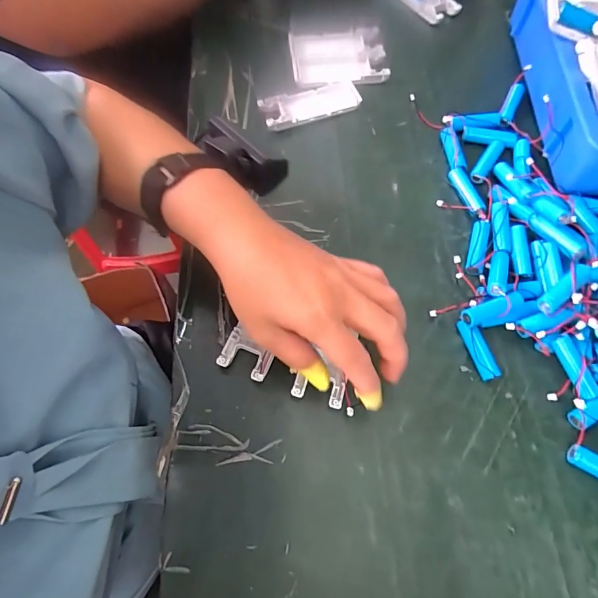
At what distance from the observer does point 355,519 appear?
0.923 feet

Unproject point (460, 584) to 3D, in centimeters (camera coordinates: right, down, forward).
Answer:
(10.7, 18.9, 26.6)

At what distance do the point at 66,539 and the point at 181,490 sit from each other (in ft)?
0.238

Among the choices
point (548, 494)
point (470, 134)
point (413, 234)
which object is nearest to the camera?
point (548, 494)

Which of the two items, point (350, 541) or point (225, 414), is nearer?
point (350, 541)

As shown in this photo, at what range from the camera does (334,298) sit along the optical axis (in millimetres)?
250

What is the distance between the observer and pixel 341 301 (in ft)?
0.828

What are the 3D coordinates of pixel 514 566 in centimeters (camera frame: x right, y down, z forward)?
(14.5, 17.9, 26.9)

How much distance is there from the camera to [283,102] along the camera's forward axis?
0.430 metres

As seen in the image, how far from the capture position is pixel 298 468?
296 millimetres

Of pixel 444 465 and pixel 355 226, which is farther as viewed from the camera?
pixel 355 226

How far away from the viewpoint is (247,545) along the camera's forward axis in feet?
0.907

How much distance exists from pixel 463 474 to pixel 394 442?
0.173 feet

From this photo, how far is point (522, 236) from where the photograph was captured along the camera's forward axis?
14.24 inches

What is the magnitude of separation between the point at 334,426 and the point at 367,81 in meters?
0.367

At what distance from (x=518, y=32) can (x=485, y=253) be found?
0.279 meters

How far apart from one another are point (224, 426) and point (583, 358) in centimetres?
28.3

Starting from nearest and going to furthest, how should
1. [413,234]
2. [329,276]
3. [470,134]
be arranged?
[329,276], [413,234], [470,134]

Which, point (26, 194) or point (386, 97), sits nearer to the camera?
point (26, 194)

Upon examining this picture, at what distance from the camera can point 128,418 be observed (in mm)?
299

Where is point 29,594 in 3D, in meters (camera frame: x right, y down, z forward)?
(-0.149, 0.163, 0.221)

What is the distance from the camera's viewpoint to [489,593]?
0.264 meters

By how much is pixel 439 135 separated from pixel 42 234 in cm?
36.6
